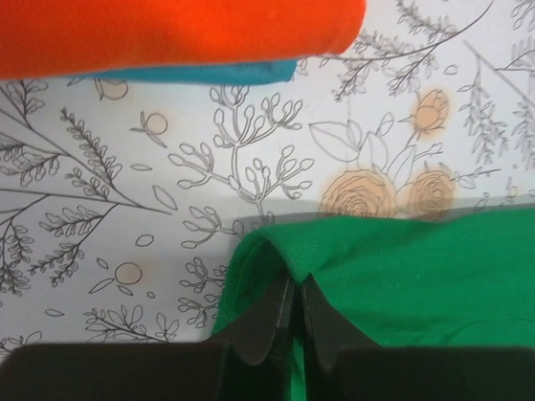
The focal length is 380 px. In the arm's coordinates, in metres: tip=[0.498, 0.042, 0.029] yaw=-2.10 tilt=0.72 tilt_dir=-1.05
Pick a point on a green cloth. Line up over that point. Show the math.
Green cloth: at (515, 277)
Spot straight below the gripper: (283, 268)
Error right in the picture ~ 0.134 m
Error up in the picture ~ -0.021 m
Picture right, in the arm's axes = (cos(yaw), sin(yaw)) = (cos(-2.10), sin(-2.10)) = (-0.505, -0.863)
Picture up, in the arm's axes = (-sin(yaw), cos(yaw)) = (0.863, -0.505)
Move = error right * picture right + error up * picture up = 0.134 * (-0.505, -0.863) + (-0.021) * (0.863, -0.505) = (-0.086, -0.105) m
Goal = tip + move = (0.498, 0.042) + (-0.086, -0.105) = (0.412, -0.063) m
Distance to move = sqrt((-0.086)**2 + (-0.105)**2) = 0.136 m
Lined up before the move (within 0.02 m)? 0.136 >= 0.02, so no
